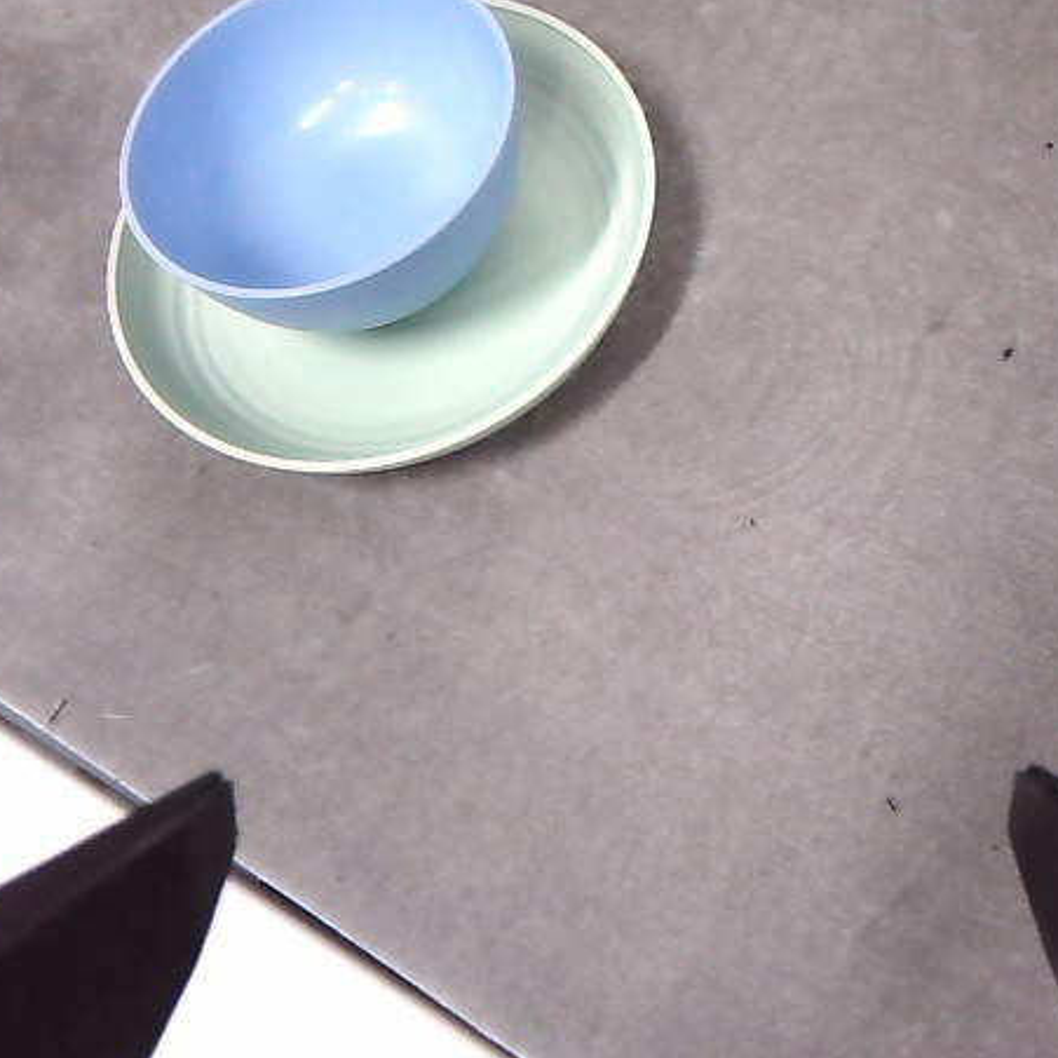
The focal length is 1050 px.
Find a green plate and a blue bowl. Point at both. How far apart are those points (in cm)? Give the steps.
Green plate: at (407, 390), depth ≈ 36.9 cm
Blue bowl: at (317, 165), depth ≈ 40.4 cm
Difference across the image ≈ 9.9 cm
Depth difference = 40.4 − 36.9 = 3.5 cm
Total distance = √(difference across the image² + depth difference²) = √(9.9² + 3.5²) = 10.5 cm
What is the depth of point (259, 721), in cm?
33.7
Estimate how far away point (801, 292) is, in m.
0.359
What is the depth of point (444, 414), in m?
0.359
